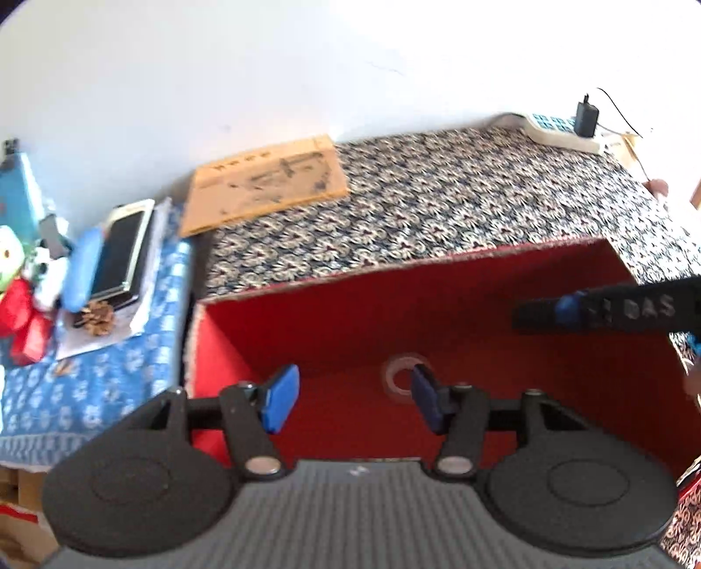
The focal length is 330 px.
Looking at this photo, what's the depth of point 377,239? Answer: 38.7 cm.
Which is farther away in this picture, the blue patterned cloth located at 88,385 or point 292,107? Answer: Point 292,107.
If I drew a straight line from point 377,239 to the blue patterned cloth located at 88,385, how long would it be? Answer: 42.5 cm.
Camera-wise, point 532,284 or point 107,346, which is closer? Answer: Point 532,284.
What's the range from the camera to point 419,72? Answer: 46.3 cm.
